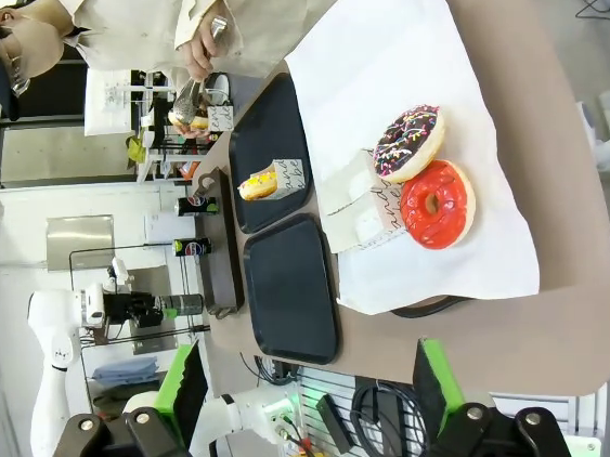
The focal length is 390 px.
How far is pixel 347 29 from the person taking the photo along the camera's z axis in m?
0.506

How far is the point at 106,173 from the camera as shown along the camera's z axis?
4.541m

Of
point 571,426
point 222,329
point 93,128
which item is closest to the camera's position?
point 571,426

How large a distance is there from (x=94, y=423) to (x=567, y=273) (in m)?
0.369

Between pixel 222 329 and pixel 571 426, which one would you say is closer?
pixel 571 426

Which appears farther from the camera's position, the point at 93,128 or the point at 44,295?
the point at 93,128

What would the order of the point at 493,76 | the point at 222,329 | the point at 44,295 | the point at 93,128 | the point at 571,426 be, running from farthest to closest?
the point at 93,128
the point at 222,329
the point at 44,295
the point at 571,426
the point at 493,76

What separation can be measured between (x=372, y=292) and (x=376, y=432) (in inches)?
17.57

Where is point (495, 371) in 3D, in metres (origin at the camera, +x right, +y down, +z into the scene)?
(0.208, 0.154, 0.373)

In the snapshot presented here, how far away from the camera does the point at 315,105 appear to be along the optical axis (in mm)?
583

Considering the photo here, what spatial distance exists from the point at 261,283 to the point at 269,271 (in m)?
0.049

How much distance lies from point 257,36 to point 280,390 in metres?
0.969

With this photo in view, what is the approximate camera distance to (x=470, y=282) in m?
0.370

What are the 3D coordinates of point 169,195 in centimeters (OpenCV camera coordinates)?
(-172.7, -43.0, 480.2)

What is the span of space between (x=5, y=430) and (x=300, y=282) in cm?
452.2

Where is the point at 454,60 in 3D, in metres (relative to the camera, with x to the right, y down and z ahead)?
(0.154, -0.174, 0.360)

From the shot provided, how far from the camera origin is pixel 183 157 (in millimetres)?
3136

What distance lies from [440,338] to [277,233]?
1.378 feet

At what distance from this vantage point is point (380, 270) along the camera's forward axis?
0.492 m

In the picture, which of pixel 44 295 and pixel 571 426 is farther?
pixel 44 295

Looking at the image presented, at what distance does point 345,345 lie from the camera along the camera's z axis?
2.002ft

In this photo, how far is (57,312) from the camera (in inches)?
28.32

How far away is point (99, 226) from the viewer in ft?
14.248
